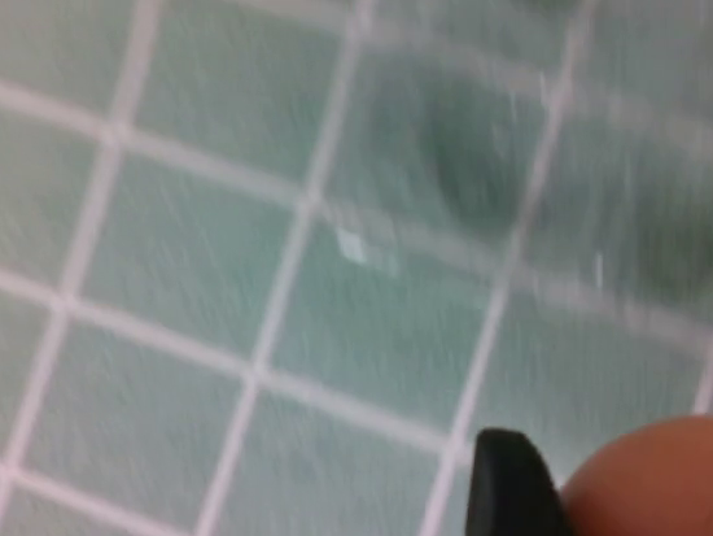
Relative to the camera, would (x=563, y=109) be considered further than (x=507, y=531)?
Yes

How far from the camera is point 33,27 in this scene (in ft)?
0.630

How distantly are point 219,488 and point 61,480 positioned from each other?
0.039 m

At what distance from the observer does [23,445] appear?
0.194 metres

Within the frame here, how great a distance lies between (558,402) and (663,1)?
97 mm

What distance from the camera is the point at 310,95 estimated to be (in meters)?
0.188

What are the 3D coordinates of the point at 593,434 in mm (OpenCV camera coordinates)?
(56, 39, 185)

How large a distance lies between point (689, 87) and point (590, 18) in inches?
1.09

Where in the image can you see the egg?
(674,502)

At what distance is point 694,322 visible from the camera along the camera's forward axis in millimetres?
184

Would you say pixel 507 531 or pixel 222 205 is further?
pixel 222 205

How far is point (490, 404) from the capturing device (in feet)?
0.610

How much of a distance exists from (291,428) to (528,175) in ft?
0.273

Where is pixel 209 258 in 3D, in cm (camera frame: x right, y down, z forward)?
(-3.6, -0.2, 19.0)

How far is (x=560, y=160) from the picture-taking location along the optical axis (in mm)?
185

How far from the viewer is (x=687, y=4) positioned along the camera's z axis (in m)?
0.183

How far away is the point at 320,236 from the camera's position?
18.9 centimetres
